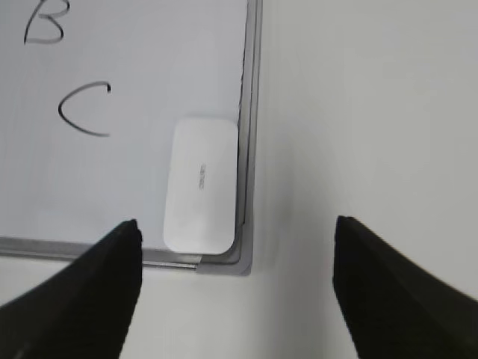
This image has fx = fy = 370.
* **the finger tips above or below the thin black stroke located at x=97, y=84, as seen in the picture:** Below.
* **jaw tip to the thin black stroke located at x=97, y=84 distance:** 336 mm.
